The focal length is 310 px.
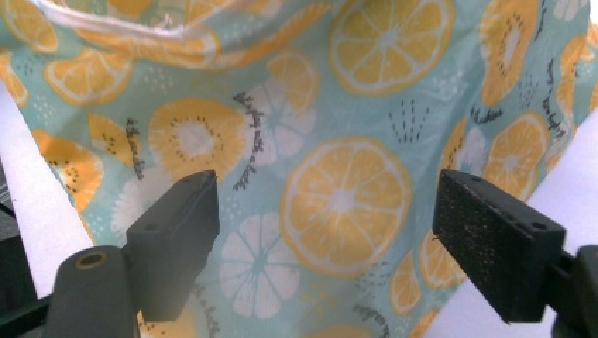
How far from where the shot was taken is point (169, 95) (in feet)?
0.493

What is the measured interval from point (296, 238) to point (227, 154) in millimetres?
56

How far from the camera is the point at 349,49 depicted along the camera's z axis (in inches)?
5.19

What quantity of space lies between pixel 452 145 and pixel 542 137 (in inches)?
3.16

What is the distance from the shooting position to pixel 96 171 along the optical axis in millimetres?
162

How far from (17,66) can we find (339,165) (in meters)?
0.169

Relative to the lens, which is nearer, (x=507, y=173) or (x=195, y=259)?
(x=195, y=259)

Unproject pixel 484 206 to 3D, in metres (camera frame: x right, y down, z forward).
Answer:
(0.046, 0.009, 0.075)

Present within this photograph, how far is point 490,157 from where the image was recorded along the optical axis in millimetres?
149

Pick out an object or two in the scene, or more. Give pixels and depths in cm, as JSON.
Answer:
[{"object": "printed cloth", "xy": [332, 190], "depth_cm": 12.5}]

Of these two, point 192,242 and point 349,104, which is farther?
point 349,104

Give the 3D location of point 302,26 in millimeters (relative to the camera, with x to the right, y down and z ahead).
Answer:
(2, -63, 134)

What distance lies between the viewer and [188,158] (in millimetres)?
159

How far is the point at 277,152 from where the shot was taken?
0.141 metres

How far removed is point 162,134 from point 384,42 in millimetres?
116

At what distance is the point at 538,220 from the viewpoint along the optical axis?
0.067m

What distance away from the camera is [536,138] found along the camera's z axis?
0.528 ft
